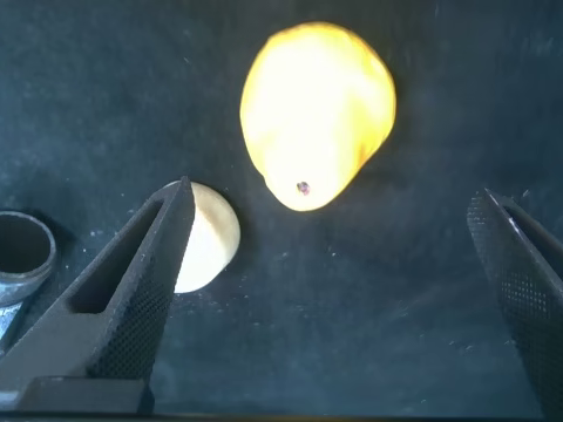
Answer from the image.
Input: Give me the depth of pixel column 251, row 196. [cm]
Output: ~22.1cm
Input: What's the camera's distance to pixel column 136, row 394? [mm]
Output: ~65mm
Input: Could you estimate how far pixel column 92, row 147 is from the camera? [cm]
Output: ~21.3cm
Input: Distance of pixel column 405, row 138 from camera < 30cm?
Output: Yep
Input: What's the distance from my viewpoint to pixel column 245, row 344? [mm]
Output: ~275mm
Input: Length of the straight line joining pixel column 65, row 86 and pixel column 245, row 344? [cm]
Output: ~19.6cm
